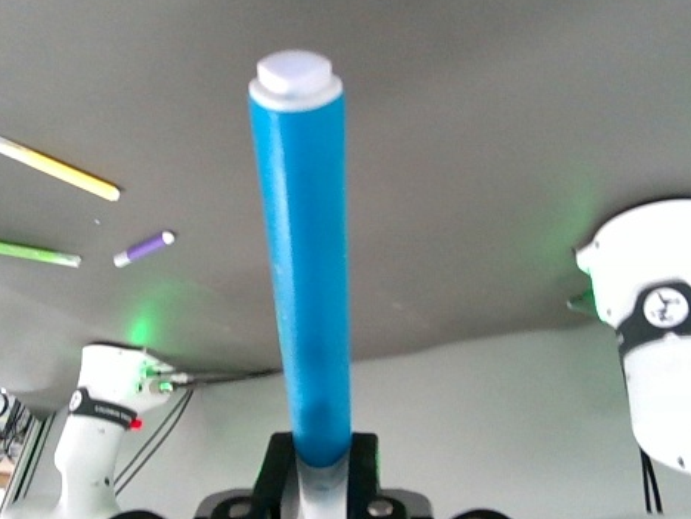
What's the distance from my viewpoint to the spot at pixel (x=293, y=308)? (in inches)
=> 4.6 inches.
I'd like the distance from the camera to the spot at pixel (x=492, y=283). (in inches)
=> 29.8 inches.
How far apart, point to point, are the spot at pixel (x=133, y=365) and the blue marker seen at (x=312, y=300)? (in inches)
=> 44.8 inches.
In this picture, how far from the camera is the blue marker seen at (x=312, y=300)? (in inches)
=> 4.5 inches.
Estimate depth: the spot at pixel (x=343, y=228). (in inches)
=> 4.3 inches.
